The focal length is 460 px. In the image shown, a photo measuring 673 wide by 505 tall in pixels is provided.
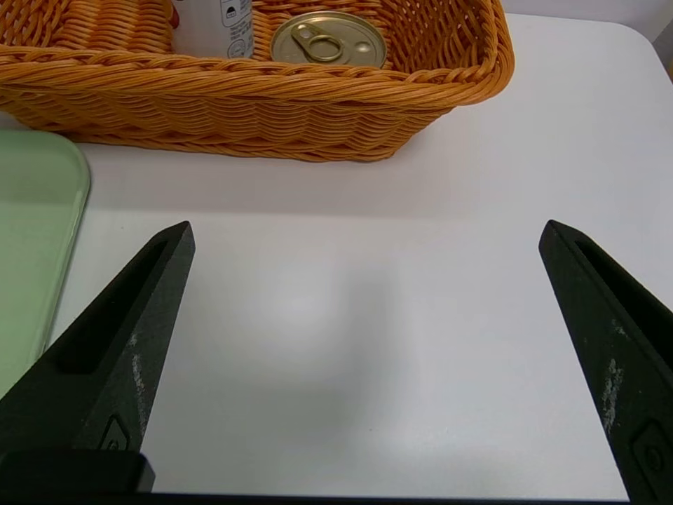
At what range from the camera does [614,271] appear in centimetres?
10.1

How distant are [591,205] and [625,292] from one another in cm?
23.6

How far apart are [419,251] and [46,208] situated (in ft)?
0.701

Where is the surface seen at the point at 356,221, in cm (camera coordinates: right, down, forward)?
(1.2, -1.9, 27.6)

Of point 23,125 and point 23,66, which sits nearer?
point 23,66

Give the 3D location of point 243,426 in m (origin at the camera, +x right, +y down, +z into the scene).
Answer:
(-0.043, 0.080, 0.208)

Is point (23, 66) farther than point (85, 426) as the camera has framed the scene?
Yes

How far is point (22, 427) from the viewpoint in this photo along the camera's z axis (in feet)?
0.206

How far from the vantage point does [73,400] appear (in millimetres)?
68

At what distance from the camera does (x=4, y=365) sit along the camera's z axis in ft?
0.677

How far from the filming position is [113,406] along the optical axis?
7.4 cm

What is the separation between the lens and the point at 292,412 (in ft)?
0.702

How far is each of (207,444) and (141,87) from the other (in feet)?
0.518

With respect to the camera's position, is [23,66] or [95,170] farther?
[95,170]

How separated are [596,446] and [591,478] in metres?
0.016

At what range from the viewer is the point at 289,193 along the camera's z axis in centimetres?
28.1

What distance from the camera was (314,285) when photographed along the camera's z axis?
250 millimetres

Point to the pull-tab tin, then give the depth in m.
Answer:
(327, 40), 0.271 m
